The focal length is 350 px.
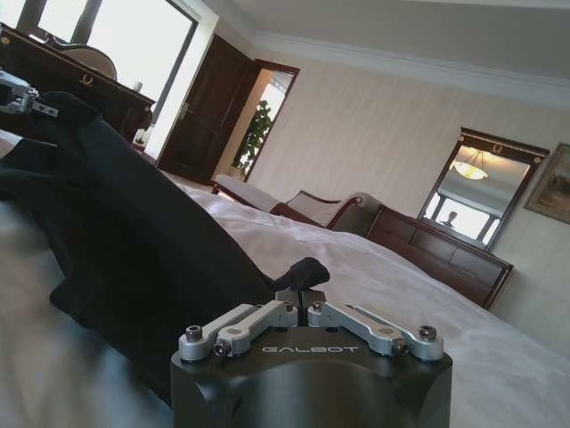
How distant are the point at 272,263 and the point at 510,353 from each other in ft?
1.589

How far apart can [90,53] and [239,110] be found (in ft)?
6.845

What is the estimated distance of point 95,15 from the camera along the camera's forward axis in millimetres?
4185

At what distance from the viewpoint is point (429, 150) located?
3509 mm

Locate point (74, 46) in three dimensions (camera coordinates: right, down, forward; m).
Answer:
(-2.277, -1.874, 3.811)

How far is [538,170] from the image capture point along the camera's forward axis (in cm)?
294.1

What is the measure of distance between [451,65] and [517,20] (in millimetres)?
987

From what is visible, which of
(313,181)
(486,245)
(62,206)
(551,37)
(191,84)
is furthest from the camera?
(191,84)

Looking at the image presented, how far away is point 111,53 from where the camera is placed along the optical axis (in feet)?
14.593

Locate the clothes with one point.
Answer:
[134,224]

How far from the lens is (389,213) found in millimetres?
3147

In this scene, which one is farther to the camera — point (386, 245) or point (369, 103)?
point (369, 103)

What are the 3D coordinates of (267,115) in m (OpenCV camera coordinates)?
(-0.201, -1.552, 5.353)

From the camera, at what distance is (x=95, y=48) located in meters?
3.965

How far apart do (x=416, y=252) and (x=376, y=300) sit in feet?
8.285

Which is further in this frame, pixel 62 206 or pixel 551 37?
pixel 551 37

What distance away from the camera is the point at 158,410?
204mm

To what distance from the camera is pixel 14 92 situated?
41.8 centimetres
